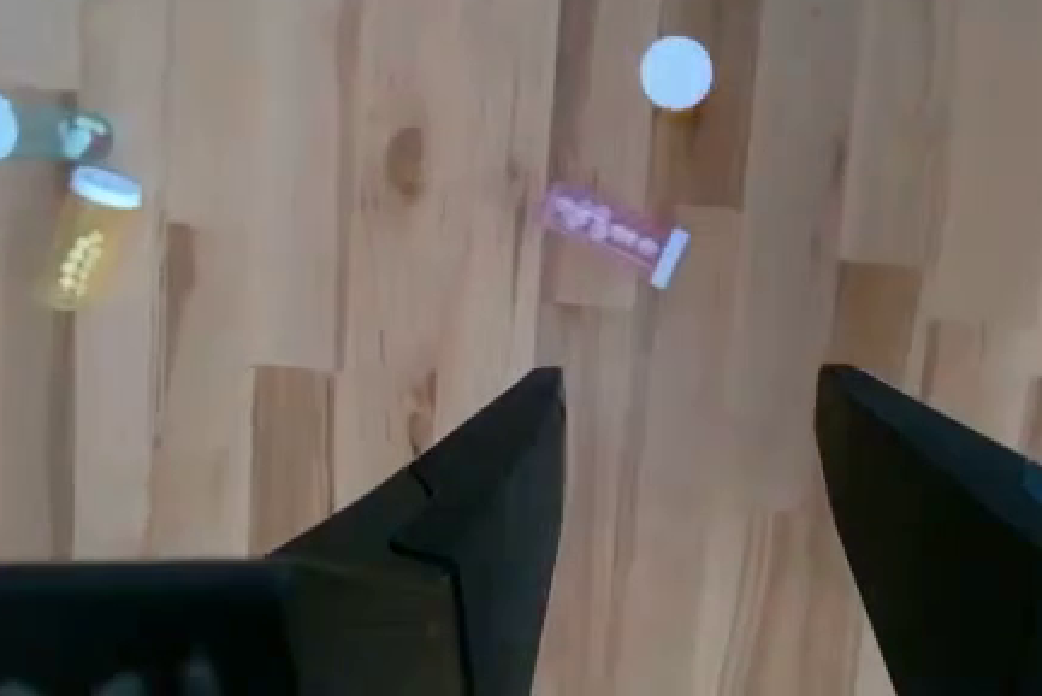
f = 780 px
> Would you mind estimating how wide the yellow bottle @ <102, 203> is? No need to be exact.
3 centimeters
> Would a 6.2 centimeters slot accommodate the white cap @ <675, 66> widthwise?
yes
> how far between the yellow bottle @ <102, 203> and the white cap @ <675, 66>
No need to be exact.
27 centimeters
